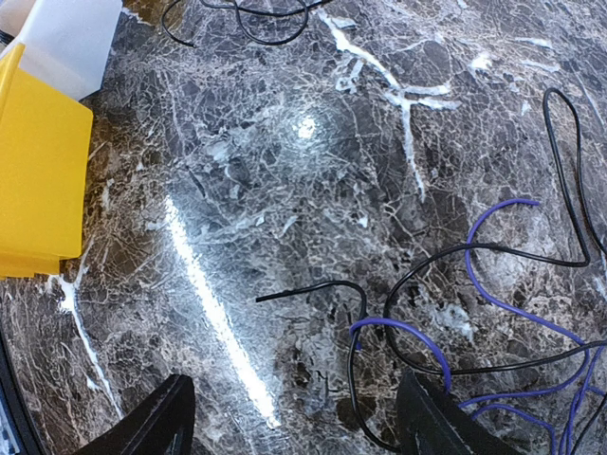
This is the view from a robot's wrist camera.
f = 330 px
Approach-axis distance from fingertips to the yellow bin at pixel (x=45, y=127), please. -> about 92 millimetres
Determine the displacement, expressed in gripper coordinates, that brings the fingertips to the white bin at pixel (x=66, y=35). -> left 152 millimetres, up 137 millimetres and forward 130 millimetres
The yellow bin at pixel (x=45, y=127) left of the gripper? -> yes
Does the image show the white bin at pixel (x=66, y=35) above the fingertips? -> yes
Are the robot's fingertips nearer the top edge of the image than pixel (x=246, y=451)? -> yes
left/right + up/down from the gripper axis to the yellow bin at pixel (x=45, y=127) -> left 145 millimetres and up 78 millimetres
